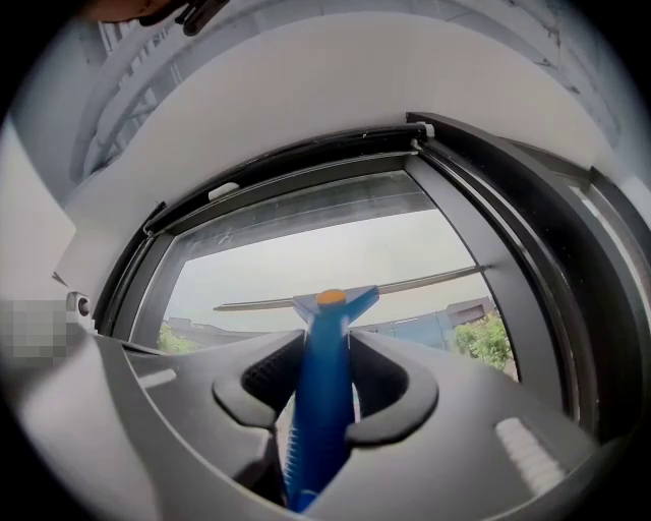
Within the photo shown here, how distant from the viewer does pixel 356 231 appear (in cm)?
23.1

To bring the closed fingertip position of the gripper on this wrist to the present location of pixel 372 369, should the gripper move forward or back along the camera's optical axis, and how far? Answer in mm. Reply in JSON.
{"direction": "back", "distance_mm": 35}

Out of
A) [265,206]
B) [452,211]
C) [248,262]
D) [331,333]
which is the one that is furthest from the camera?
[265,206]

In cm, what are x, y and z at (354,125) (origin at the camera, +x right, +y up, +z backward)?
(6.3, 32.1, -30.2)

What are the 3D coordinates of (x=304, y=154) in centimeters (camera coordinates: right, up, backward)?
(-4.1, 18.1, -23.6)

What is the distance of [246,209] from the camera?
1.214ft

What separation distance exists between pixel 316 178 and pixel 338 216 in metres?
0.117

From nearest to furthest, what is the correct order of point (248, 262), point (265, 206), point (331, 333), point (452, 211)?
point (331, 333) < point (452, 211) < point (248, 262) < point (265, 206)

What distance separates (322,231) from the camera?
24.9 cm

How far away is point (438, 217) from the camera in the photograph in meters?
0.208

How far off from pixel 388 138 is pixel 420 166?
80 millimetres

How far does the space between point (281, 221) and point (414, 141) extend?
30.4 cm

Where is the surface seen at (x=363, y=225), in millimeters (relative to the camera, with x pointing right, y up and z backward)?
(55, 52, -236)

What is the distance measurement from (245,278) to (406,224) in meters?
0.275

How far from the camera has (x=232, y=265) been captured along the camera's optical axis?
10.40 inches

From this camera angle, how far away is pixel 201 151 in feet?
0.994

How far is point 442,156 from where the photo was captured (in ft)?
0.597

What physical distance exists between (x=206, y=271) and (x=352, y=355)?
324 mm

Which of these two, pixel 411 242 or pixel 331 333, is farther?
pixel 411 242

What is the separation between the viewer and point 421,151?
0.219 m

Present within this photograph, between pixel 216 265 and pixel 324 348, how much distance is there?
29.1cm

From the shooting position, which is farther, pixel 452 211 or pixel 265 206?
pixel 265 206

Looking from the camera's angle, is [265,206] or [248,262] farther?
[265,206]

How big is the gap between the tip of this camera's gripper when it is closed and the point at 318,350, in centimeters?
1.8

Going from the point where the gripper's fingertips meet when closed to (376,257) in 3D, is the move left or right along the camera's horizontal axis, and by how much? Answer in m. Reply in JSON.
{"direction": "right", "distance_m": 0.071}

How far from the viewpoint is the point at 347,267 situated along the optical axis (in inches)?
8.04

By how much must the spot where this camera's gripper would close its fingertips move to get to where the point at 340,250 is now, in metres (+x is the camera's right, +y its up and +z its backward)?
(0.024, 0.063, -0.114)
